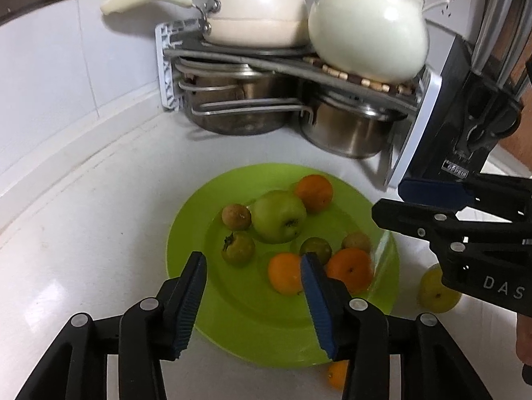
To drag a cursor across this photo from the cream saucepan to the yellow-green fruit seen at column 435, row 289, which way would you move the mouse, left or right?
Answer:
right
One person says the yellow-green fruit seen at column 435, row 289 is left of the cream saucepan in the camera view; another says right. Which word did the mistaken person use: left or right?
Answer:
left
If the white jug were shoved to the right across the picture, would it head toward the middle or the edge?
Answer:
the edge
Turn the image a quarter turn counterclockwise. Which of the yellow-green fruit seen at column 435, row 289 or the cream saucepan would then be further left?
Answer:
the cream saucepan
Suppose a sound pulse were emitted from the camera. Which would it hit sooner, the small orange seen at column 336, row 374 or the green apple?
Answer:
the small orange
